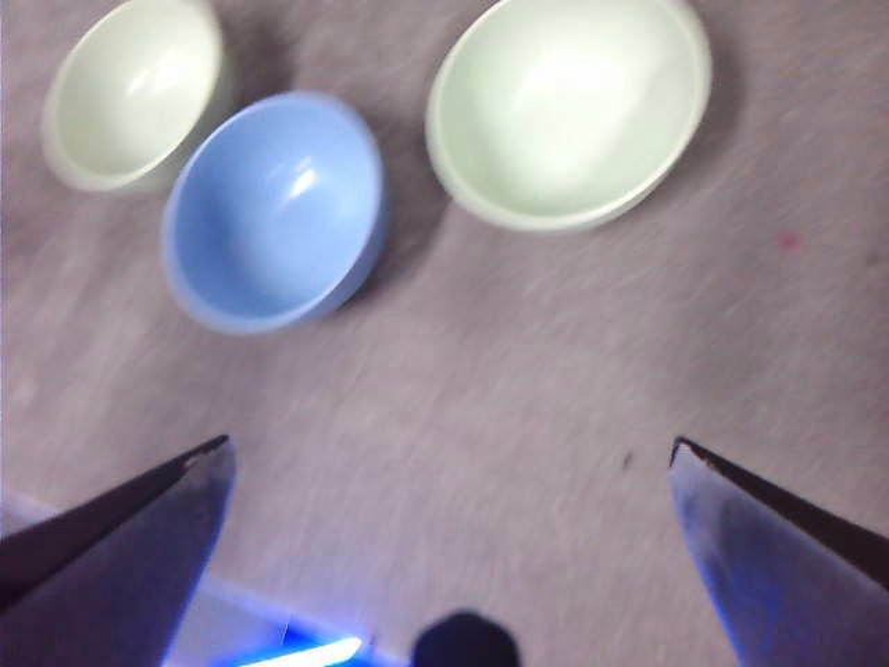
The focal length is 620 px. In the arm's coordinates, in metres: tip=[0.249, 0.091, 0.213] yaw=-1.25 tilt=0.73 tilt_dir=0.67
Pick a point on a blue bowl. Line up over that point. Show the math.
Blue bowl: at (272, 210)
Where the gripper would land: (567, 498)
Offset right in the image ≈ -0.182 m
Offset up in the image ≈ 0.183 m
Image right, in the arm's axes = (cos(yaw), sin(yaw)) = (cos(-1.25), sin(-1.25)) = (0.315, -0.949)
Image up, in the arm's axes = (-sin(yaw), cos(yaw)) = (0.949, 0.315)
Move = offset right * image right + offset up * image up = -0.182 * (0.315, -0.949) + 0.183 * (0.949, 0.315) = (0.116, 0.230) m
Target = tip + move = (0.249, 0.091) + (0.116, 0.230) = (0.365, 0.321) m
Distance to move = sqrt(0.116^2 + 0.230^2) = 0.258 m
Lined up before moving (within 0.02 m)? 0.258 >= 0.02, so no
